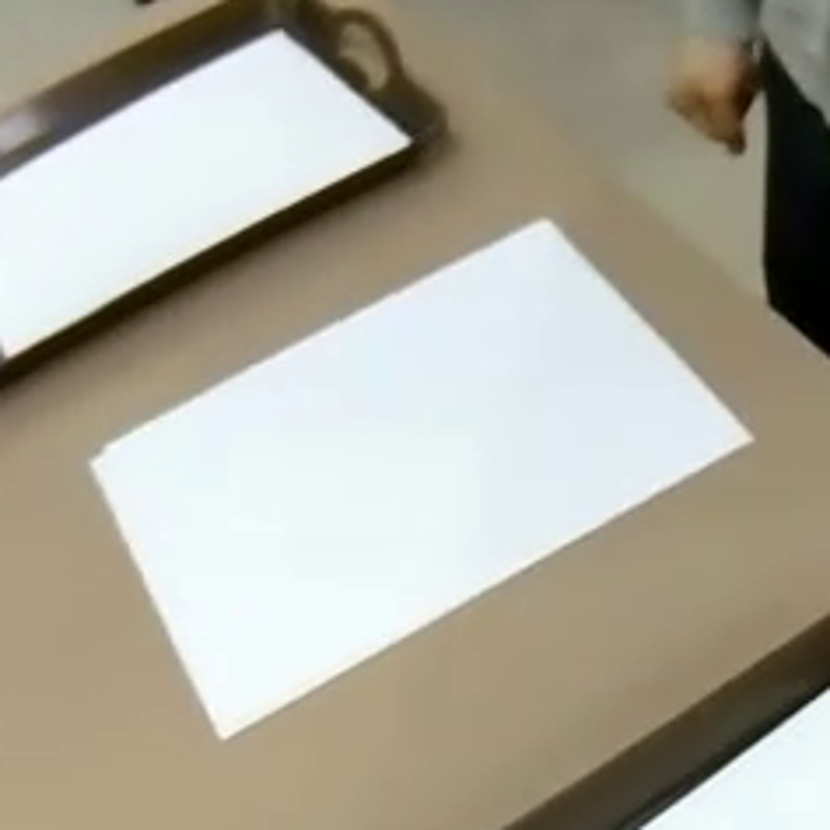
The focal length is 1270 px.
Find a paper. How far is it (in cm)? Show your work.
Position in the image: (450, 436)
Edges: (155, 599), (646, 322)
Apparent size = √((646 − 155)² + (599 − 322)²) = 564 px
Real size ≈ 30.3 cm
Depth = focal length × real size ÷ apparent size = 1270 × 30.3 ÷ 564 = 68.2 cm
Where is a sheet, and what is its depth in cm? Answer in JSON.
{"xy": [253, 131], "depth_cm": 84.0}
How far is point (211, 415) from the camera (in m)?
0.699
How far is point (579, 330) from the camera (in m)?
0.693
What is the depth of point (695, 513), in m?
0.614
